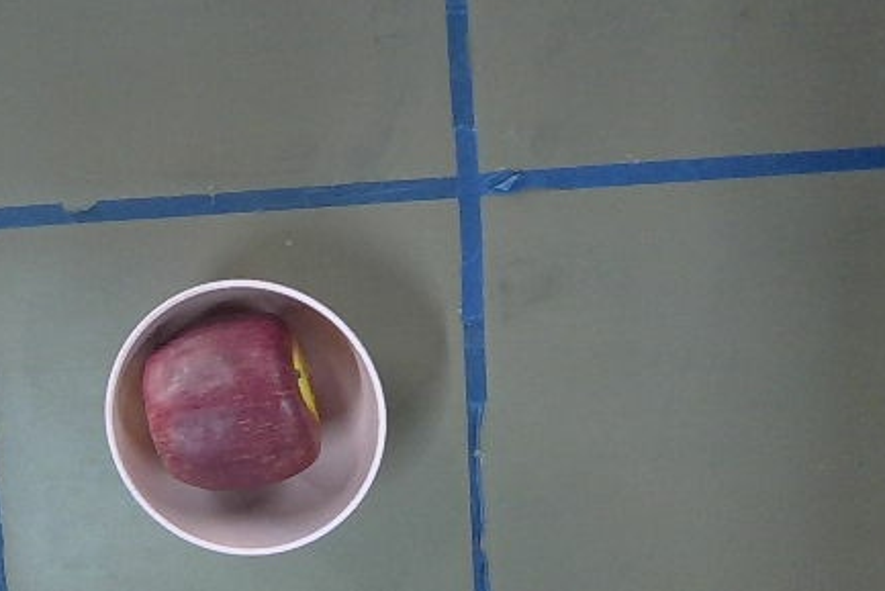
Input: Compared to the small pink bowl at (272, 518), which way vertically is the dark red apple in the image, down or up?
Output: Up
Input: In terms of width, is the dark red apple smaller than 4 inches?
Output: Yes
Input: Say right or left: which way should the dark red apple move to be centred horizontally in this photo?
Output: Right
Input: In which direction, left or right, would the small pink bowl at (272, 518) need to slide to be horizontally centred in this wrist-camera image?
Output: Right
